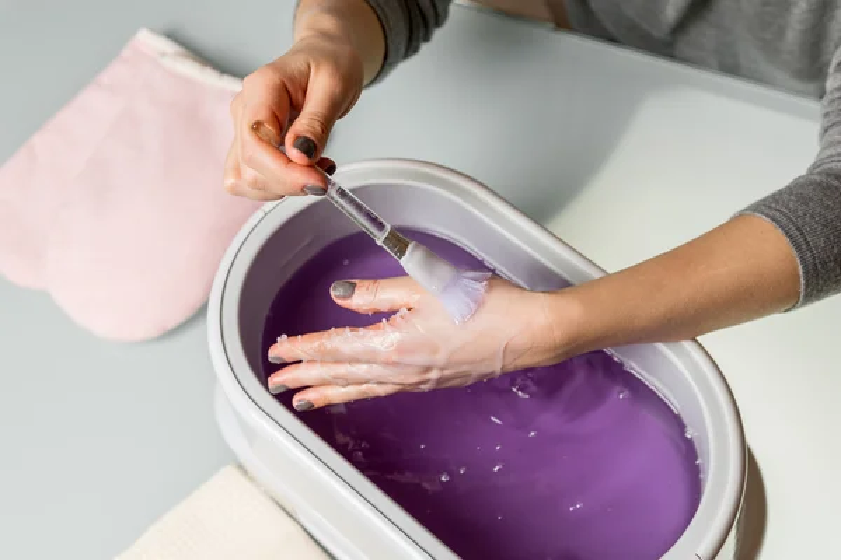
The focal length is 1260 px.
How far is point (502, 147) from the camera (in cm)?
92.1
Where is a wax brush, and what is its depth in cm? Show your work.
Location: (407, 252)
Endpoints: (255, 129), (477, 308)
Size in the image = √((477 - 255)² + (308 - 129)²) = 285 px
Real size ≈ 15.5 cm
Depth = focal length × real size / size in the image = 1260 × 15.5 / 285 = 68.5 cm
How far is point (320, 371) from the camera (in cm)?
71.0
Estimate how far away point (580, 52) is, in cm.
93.5
